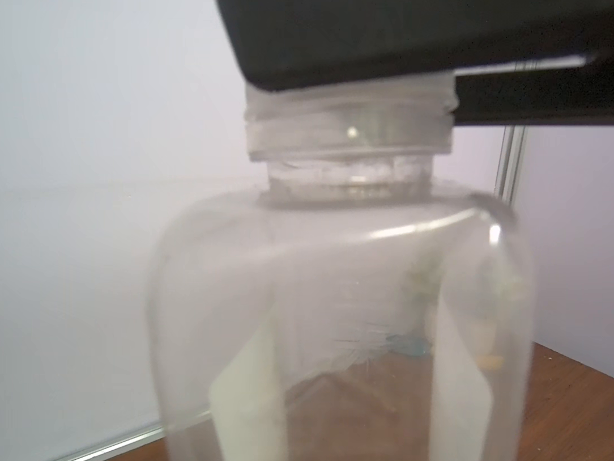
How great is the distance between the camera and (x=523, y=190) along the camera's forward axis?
0.731 meters

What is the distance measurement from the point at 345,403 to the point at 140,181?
40.8 centimetres

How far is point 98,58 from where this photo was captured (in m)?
0.416

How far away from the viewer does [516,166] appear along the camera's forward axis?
741 millimetres

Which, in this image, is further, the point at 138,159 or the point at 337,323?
the point at 138,159

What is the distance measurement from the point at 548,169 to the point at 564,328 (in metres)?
0.277

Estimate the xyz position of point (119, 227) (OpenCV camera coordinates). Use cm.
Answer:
(-20.9, 0.0, 44.8)

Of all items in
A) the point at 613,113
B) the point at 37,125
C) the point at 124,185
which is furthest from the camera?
the point at 124,185

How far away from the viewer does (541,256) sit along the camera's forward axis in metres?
0.705

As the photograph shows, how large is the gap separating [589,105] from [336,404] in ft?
0.308

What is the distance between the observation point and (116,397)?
1.548 feet

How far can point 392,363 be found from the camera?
0.117 meters

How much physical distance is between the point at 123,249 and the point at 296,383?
403 mm

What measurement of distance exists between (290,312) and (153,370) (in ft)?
1.458

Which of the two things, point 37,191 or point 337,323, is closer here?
point 337,323

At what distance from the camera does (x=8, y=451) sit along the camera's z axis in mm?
422

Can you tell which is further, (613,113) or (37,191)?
(37,191)

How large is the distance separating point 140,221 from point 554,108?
0.447 metres

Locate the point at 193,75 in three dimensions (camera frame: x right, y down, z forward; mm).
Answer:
(-124, -156, 461)

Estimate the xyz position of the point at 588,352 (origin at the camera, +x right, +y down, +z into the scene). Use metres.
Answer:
(0.505, 0.203, 0.630)

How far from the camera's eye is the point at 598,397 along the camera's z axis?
0.510 m

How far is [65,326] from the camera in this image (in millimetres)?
435

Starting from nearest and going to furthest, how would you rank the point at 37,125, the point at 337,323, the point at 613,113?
the point at 613,113 → the point at 337,323 → the point at 37,125
